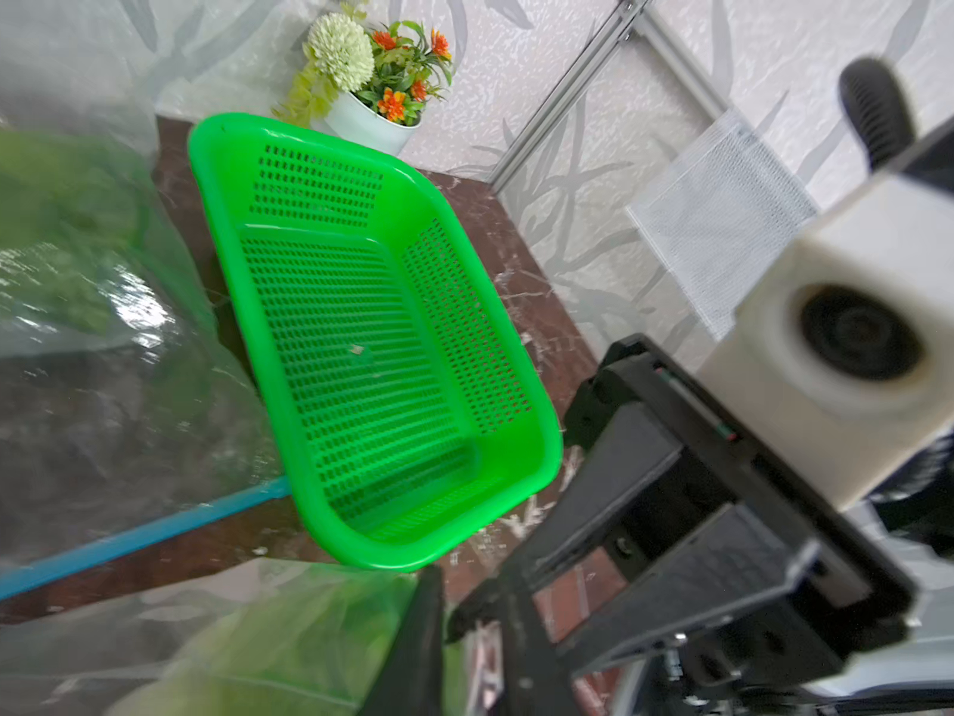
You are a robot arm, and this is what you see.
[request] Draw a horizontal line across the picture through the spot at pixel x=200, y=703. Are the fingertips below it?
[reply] no
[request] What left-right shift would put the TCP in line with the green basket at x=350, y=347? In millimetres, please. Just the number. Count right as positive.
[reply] -128
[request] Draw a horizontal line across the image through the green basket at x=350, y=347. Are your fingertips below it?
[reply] yes
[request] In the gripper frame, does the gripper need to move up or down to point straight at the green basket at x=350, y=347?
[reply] down
